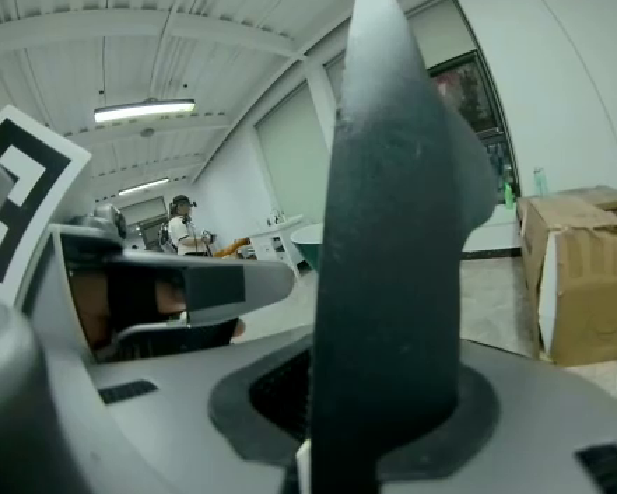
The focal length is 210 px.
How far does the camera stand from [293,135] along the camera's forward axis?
2.860 meters

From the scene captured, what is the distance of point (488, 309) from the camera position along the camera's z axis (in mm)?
1022

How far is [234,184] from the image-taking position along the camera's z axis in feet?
14.119

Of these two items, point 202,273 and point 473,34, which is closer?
point 202,273

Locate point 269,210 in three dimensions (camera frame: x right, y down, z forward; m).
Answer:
(-0.684, -0.614, 3.665)

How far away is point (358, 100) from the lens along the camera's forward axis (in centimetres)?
5.6

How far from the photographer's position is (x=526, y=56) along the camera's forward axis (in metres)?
0.619

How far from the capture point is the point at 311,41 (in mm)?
1711

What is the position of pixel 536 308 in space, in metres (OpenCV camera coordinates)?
(0.870, 0.288, 0.528)

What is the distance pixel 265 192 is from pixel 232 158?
1.213 metres

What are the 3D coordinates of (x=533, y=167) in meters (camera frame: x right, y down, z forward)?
(1.650, -0.560, 0.935)

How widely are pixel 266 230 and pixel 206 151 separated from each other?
3.109 m

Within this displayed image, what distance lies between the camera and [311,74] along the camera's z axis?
2.099 meters

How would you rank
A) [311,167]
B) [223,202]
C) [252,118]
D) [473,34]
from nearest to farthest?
[473,34], [311,167], [252,118], [223,202]

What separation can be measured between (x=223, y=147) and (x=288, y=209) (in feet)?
7.278

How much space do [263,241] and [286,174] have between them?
1098 mm

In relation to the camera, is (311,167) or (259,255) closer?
(311,167)

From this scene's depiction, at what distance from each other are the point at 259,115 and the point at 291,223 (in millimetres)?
1867

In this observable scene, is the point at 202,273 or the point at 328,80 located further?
the point at 328,80

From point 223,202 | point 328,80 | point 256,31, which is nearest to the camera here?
point 256,31

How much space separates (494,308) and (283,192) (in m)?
3.215

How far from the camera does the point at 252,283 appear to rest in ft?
0.391

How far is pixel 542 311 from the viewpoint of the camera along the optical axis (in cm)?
50.2
